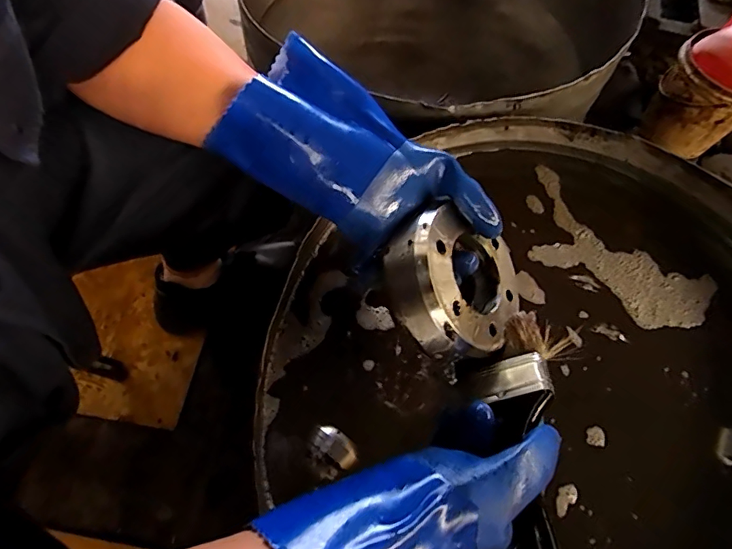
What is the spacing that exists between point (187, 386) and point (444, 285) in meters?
0.577

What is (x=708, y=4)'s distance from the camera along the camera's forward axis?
108.0 centimetres

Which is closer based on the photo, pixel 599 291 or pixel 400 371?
pixel 400 371

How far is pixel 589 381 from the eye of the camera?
0.488m

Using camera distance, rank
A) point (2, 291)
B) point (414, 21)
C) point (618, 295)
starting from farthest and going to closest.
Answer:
1. point (414, 21)
2. point (618, 295)
3. point (2, 291)

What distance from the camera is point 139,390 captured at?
788 millimetres

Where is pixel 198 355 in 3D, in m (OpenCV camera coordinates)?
(-0.279, 0.134, 0.811)

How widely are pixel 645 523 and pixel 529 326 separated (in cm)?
22.0

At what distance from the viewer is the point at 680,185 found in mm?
573

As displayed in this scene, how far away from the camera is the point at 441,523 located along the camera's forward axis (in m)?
0.282

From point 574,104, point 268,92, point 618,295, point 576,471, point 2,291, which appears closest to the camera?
point 2,291

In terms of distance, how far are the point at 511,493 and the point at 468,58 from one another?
892mm

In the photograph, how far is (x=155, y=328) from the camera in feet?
2.736

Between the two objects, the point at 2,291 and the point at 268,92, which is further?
the point at 268,92

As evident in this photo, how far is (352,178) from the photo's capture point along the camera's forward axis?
37.9 cm

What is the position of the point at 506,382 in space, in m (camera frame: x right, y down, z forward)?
(0.106, 0.081, 0.369)

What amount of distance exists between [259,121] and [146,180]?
117mm

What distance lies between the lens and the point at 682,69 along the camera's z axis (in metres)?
0.877

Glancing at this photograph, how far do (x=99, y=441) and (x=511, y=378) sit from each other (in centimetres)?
67.5

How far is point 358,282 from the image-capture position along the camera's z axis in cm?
52.3

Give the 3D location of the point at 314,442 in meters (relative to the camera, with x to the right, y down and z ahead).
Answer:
(-0.048, 0.154, 0.446)

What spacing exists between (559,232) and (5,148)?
0.518m
